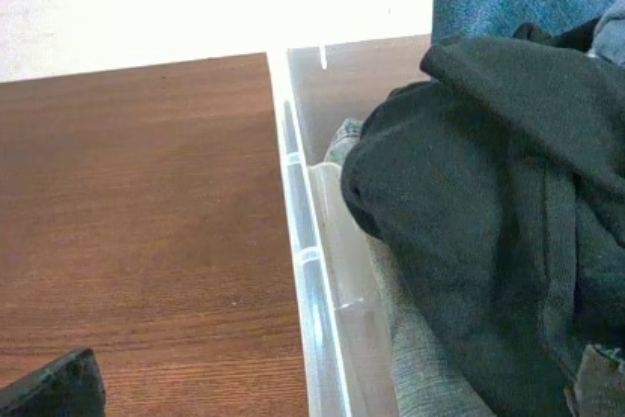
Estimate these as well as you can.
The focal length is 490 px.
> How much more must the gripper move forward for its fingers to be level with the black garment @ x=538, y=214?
The black garment @ x=538, y=214 is 0.048 m ahead.
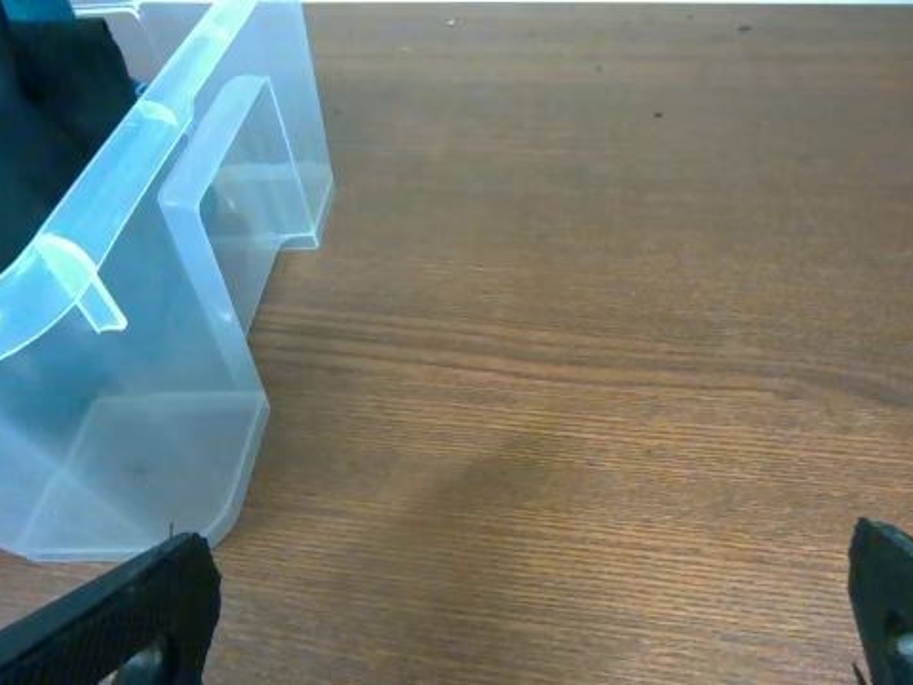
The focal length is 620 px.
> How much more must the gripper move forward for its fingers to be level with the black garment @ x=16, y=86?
The black garment is 0.222 m ahead.
